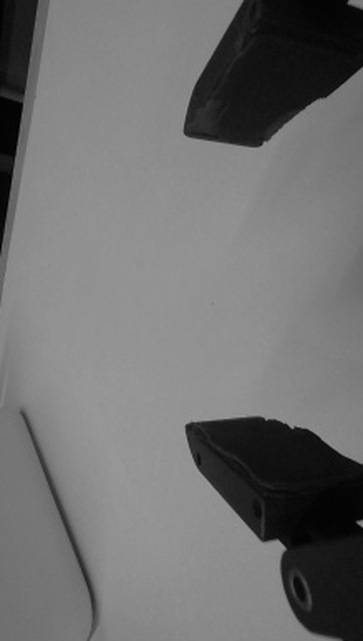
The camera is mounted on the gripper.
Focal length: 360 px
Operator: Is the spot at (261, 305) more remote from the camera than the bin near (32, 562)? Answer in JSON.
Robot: {"result": false}
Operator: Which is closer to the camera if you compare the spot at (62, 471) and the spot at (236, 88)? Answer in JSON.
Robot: {"result": "spot at (236, 88)"}
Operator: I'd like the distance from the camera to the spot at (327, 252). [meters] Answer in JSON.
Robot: {"result_m": 0.136}
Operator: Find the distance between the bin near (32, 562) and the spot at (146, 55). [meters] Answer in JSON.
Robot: {"result_m": 0.380}
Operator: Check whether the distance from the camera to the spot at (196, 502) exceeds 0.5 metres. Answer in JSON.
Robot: {"result": false}
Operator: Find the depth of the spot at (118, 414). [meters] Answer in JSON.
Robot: {"result_m": 0.257}
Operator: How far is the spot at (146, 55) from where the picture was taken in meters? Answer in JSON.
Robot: {"result_m": 0.215}
